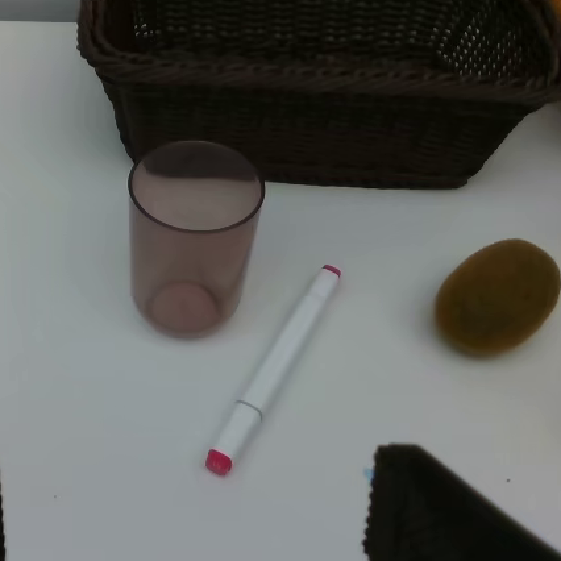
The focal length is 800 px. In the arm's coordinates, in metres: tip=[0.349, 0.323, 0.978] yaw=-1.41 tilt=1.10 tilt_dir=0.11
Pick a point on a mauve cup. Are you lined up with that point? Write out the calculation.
Mauve cup: at (196, 237)
Going straight down, the gripper lands: below the picture
Offset right in the picture ≈ 0.033 m
Offset up in the picture ≈ 0.214 m
Picture right, in the arm's axes = (cos(yaw), sin(yaw)) = (cos(-1.41), sin(-1.41)) = (0.160, -0.987)
Picture up, in the arm's axes = (-sin(yaw), cos(yaw)) = (0.987, 0.160)
Move = offset right * picture right + offset up * picture up = 0.033 * (0.160, -0.987) + 0.214 * (0.987, 0.160) = (0.216, 0.002) m
Goal = tip + move = (0.349, 0.323) + (0.216, 0.002) = (0.565, 0.325) m
Distance to move = sqrt(0.216^2 + 0.002^2) = 0.216 m
Lined up (within 0.02 m)? 0.216 >= 0.02, so no
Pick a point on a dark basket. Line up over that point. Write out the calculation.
Dark basket: at (315, 84)
Going straight down, the gripper lands: below the picture
Offset right in the picture ≈ 0.108 m
Offset up in the picture ≈ 0.339 m
Picture right, in the arm's axes = (cos(yaw), sin(yaw)) = (cos(-1.41), sin(-1.41)) = (0.160, -0.987)
Picture up, in the arm's axes = (-sin(yaw), cos(yaw)) = (0.987, 0.160)
Move = offset right * picture right + offset up * picture up = 0.108 * (0.160, -0.987) + 0.339 * (0.987, 0.160) = (0.352, -0.052) m
Goal = tip + move = (0.349, 0.323) + (0.352, -0.052) = (0.701, 0.271) m
Distance to move = sqrt(0.352^2 + (-0.052)^2) = 0.356 m
Already lined up (within 0.02 m)? 0.356 >= 0.02, so no
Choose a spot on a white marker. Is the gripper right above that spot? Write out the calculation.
White marker: at (278, 368)
Going straight down, the gripper lands: below the picture
Offset right in the picture ≈ 0.089 m
Offset up in the picture ≈ 0.195 m
Picture right, in the arm's axes = (cos(yaw), sin(yaw)) = (cos(-1.41), sin(-1.41)) = (0.160, -0.987)
Picture up, in the arm's axes = (-sin(yaw), cos(yaw)) = (0.987, 0.160)
Move = offset right * picture right + offset up * picture up = 0.089 * (0.160, -0.987) + 0.195 * (0.987, 0.160) = (0.207, -0.057) m
Goal = tip + move = (0.349, 0.323) + (0.207, -0.057) = (0.556, 0.266) m
Distance to move = sqrt(0.207^2 + (-0.057)^2) = 0.215 m
Lined up (within 0.02 m)? 0.215 >= 0.02, so no
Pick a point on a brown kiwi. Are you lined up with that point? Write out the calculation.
Brown kiwi: at (497, 296)
Going straight down, the gripper lands: below the picture
Offset right in the picture ≈ 0.212 m
Offset up in the picture ≈ 0.229 m
Picture right, in the arm's axes = (cos(yaw), sin(yaw)) = (cos(-1.41), sin(-1.41)) = (0.160, -0.987)
Picture up, in the arm's axes = (-sin(yaw), cos(yaw)) = (0.987, 0.160)
Move = offset right * picture right + offset up * picture up = 0.212 * (0.160, -0.987) + 0.229 * (0.987, 0.160) = (0.260, -0.173) m
Goal = tip + move = (0.349, 0.323) + (0.260, -0.173) = (0.609, 0.150) m
Distance to move = sqrt(0.260^2 + (-0.173)^2) = 0.312 m
Lined up (within 0.02 m)? 0.312 >= 0.02, so no
